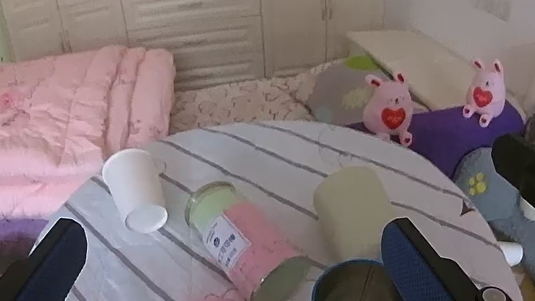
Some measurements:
If I poke the white cup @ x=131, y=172 on its right side, will it slide toward the centre of the photo?
A: yes B: no
-> B
Does dragging the white cup leftward take it away from the middle of the image?
A: yes B: no
-> A
